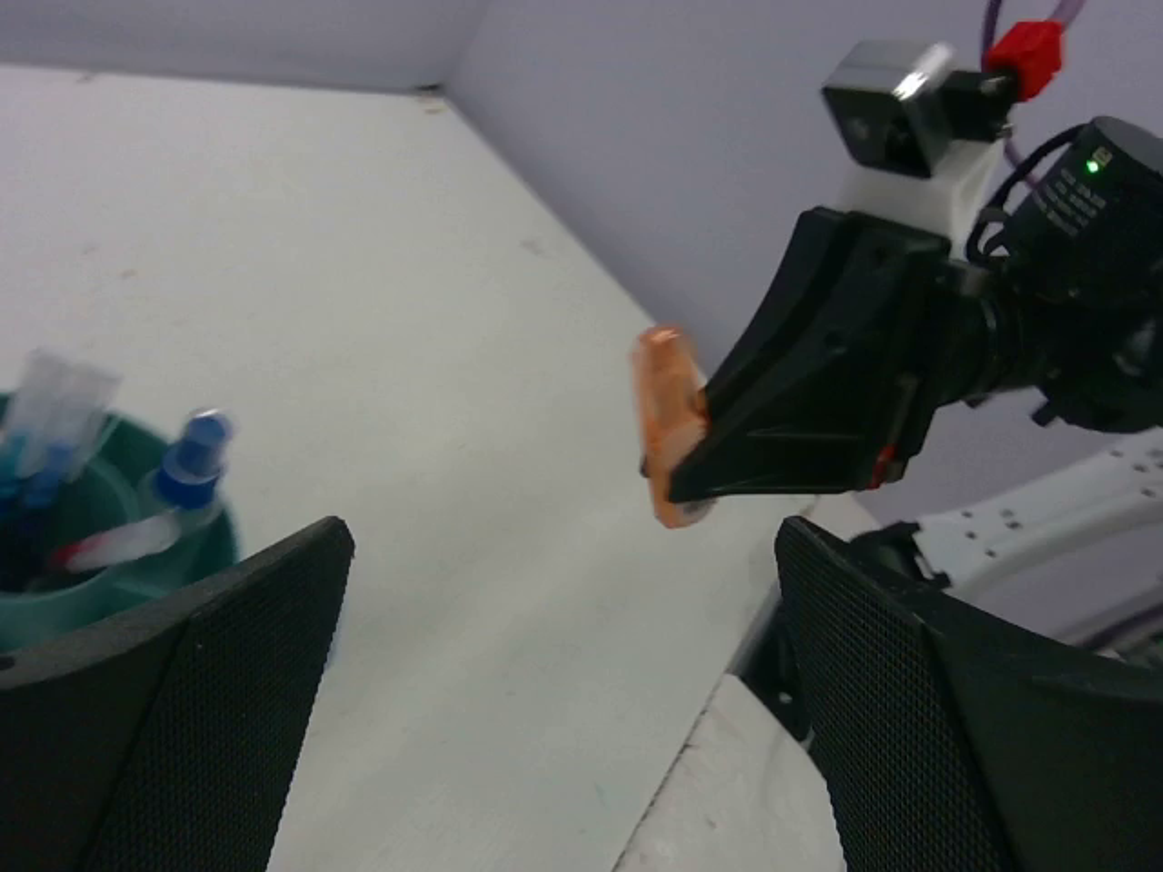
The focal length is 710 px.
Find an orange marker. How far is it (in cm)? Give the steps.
Location: (667, 395)
Opposite edges: (640, 431), (705, 422)
Size in the image = sqrt((705 - 640)^2 + (431 - 422)^2) = 66 px
Real size ≈ 2.5 cm
Distance from the camera = focal length * real size / size in the image = 710 * 2.5 / 66 = 26.9 cm
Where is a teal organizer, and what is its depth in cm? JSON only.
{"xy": [99, 500], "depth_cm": 26.7}
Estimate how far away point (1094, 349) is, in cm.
28.9
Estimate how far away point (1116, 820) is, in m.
0.06
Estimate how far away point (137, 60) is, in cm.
61.6
